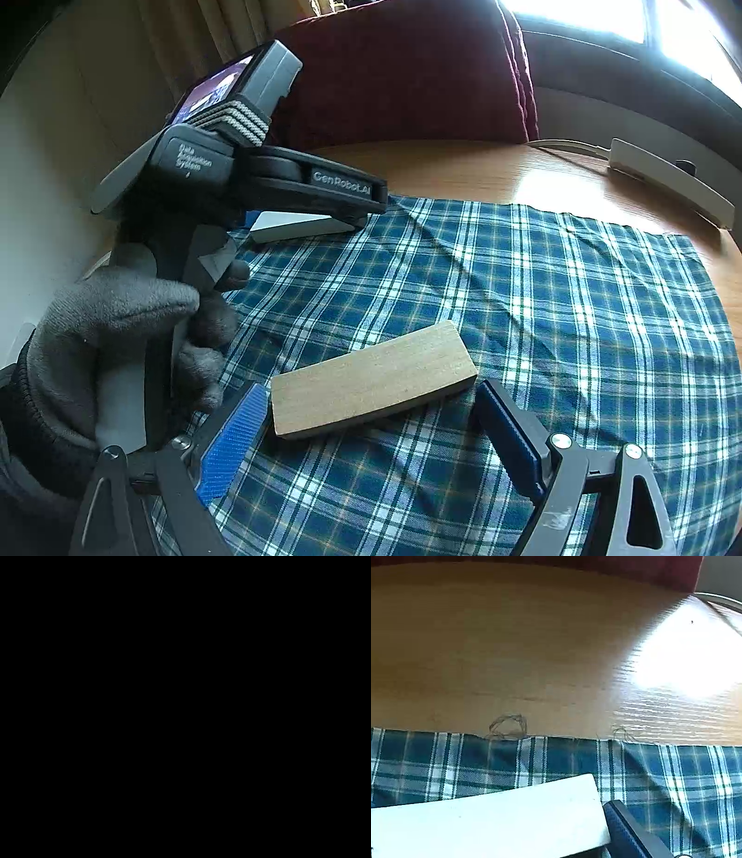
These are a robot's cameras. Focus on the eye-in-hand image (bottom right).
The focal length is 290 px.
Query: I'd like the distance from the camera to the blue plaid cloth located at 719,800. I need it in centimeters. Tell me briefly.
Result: Close to 14.8 centimetres.
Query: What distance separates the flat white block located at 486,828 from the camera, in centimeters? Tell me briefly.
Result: Roughly 9.6 centimetres.
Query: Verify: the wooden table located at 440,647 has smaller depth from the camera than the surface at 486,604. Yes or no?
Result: yes
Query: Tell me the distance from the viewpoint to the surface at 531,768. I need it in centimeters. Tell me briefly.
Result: That's 13.9 centimetres.
